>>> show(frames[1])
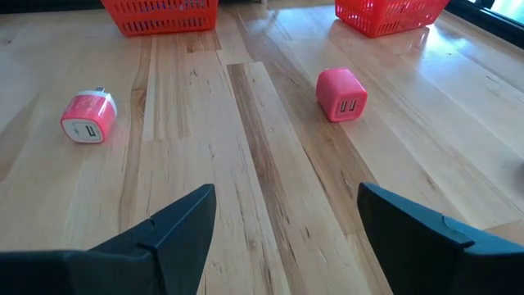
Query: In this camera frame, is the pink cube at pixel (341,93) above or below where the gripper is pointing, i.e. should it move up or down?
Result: up
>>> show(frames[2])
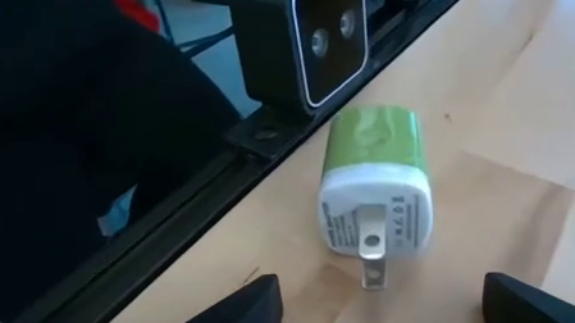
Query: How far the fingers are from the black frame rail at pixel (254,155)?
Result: about 7.1 cm
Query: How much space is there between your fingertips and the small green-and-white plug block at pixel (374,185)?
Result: about 2.8 cm
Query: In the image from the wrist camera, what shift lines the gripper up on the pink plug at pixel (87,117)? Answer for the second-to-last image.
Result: 14.9 cm to the left, 0.6 cm up
